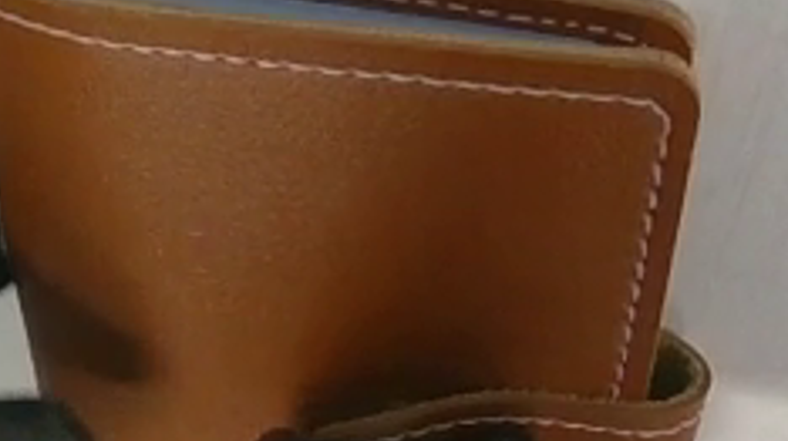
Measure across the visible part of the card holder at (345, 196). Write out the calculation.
Physical span ≈ 8.4 cm
Edges: (15, 268), (703, 375)
Apparent span = √((703 − 15)² + (375 − 268)²) = 696 px
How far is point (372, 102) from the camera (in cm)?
13.4
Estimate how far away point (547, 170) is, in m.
0.139
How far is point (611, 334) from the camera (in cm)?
15.2
